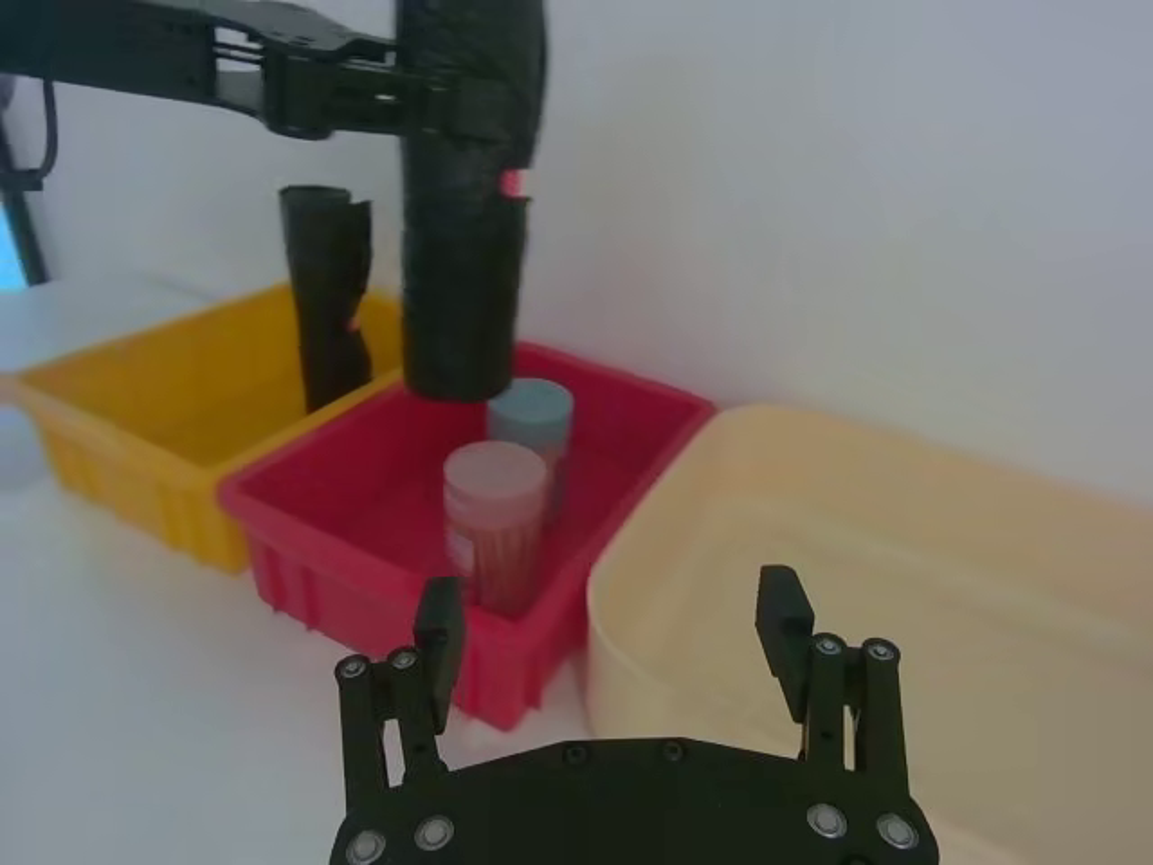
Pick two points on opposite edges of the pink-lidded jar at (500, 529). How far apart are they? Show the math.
Actual size ≈ 4.9 cm
Edges: (447, 529), (541, 529)
Apparent size = 541 - 447 = 94 px
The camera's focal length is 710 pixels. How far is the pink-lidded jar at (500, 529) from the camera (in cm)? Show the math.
Distance = focal length * actual size / apparent size = 710 * 4.9 / 94 = 37.0 cm
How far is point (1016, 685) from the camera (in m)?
0.349
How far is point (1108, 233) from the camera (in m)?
0.351
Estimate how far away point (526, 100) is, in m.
0.269
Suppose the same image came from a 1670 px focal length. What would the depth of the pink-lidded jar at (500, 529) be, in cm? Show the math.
Distance = focal length * actual size / apparent size = 1670 * 4.9 / 94 = 87.1 cm
